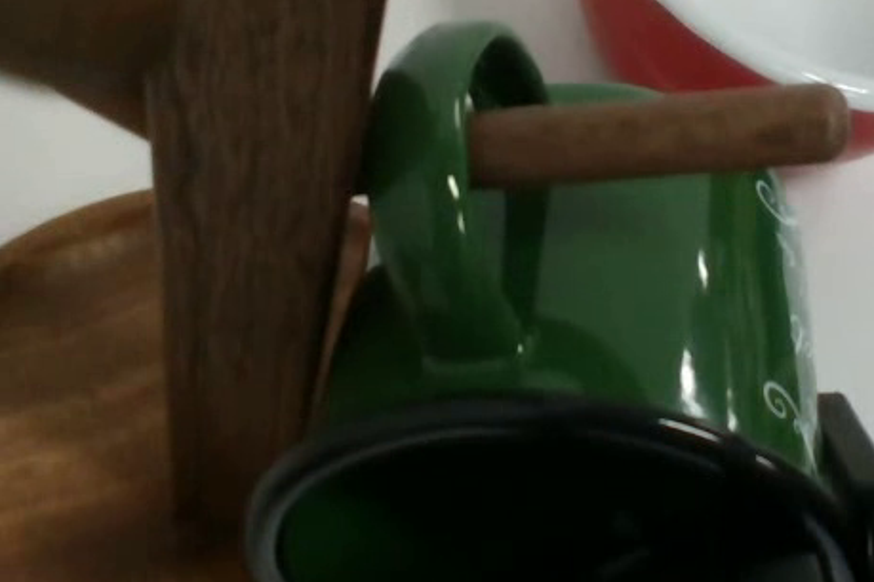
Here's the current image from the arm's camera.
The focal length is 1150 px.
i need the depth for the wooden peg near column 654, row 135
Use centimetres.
14.4
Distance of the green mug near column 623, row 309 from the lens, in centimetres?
15.2
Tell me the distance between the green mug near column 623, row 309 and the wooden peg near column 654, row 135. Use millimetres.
23
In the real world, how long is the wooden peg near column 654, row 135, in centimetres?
4.9
